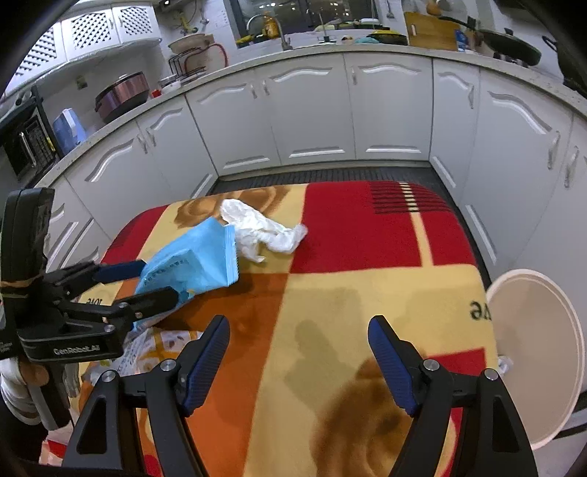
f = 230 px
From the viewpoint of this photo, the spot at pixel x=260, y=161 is 130.4 centimetres away.
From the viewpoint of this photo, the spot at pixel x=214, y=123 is 110.9 centimetres away.
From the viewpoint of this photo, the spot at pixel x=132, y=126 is 66.0 centimetres away.
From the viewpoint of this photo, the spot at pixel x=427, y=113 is 87.0 centimetres away.
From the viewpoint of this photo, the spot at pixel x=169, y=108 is 85.9 centimetres away.
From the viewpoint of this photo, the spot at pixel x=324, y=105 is 97.6 centimetres away.
